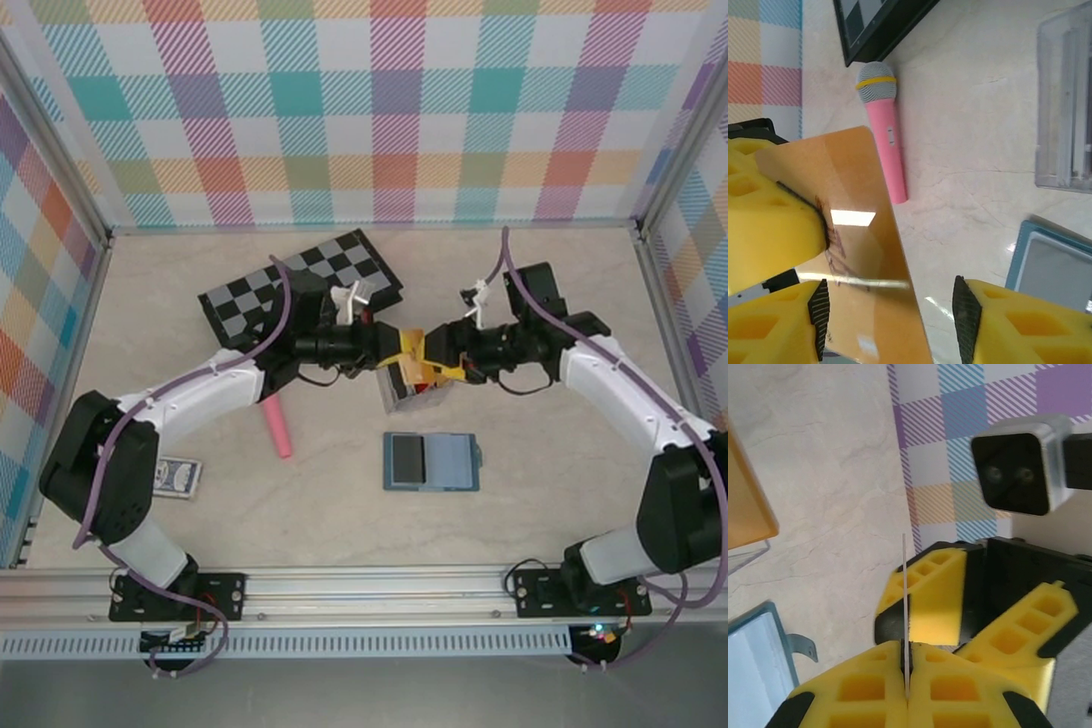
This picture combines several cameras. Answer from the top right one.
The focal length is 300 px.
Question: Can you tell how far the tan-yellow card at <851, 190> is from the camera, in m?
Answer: 0.082 metres.

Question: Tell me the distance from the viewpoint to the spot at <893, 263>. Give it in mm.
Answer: 83 millimetres.

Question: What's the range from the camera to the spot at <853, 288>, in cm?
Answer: 9.6 centimetres.

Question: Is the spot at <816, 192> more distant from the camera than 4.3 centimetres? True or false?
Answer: True.

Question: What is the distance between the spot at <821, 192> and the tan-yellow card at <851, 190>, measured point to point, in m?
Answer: 0.013 metres.

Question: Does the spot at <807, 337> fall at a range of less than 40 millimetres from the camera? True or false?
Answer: False.

